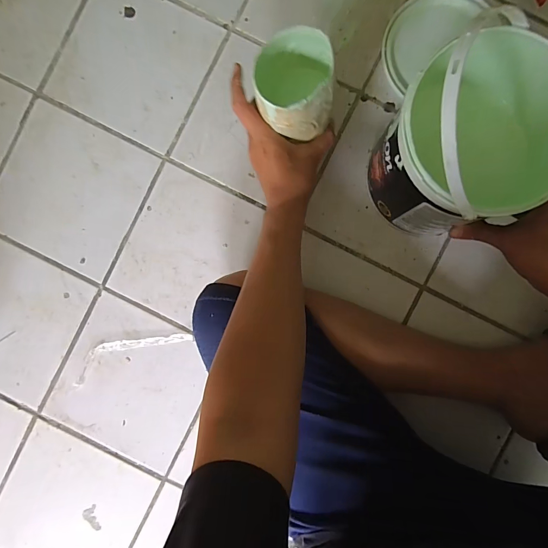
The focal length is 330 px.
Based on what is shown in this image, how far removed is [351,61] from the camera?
1.648 ft

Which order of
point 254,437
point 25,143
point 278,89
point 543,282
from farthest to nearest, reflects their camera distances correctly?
1. point 25,143
2. point 278,89
3. point 543,282
4. point 254,437

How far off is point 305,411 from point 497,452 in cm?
34.1

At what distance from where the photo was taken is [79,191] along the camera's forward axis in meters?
0.529

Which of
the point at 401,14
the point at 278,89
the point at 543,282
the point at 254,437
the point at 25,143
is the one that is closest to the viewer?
the point at 254,437

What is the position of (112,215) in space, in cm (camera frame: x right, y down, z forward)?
(-24.1, -8.8, 52.4)

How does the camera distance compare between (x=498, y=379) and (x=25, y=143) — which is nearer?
(x=498, y=379)

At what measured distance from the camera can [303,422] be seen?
364 mm

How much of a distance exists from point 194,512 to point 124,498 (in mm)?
392

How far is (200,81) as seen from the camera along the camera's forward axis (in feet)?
1.707

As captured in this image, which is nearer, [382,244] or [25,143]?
[382,244]

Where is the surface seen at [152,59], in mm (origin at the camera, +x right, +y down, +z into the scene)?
(-181, -323, 527)

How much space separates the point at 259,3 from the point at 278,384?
545 millimetres

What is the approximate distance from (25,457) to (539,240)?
75.7 centimetres

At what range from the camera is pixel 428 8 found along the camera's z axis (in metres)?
0.478

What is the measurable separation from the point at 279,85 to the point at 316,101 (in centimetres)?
7.6

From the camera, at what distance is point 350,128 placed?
506mm

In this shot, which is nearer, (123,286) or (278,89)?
(278,89)

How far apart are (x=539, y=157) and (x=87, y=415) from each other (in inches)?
27.51

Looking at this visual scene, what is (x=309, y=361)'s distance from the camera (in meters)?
0.372

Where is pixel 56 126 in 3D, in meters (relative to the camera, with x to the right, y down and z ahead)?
(-0.327, -0.223, 0.536)

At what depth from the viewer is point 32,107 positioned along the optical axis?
21.25 inches

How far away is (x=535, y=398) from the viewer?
41.4 cm
